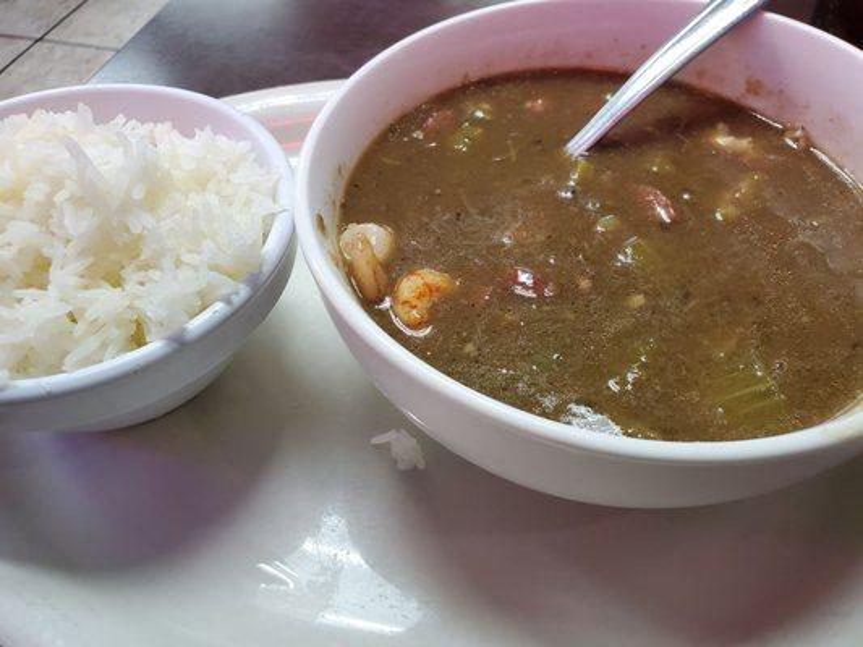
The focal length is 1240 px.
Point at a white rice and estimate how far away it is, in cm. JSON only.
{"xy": [402, 448], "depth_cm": 32.6}
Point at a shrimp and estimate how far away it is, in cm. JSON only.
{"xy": [368, 257], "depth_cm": 33.4}
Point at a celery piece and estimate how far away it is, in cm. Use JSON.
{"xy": [747, 395], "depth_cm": 31.1}
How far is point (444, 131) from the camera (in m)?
0.383
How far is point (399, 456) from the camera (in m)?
0.327
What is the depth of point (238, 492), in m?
0.324
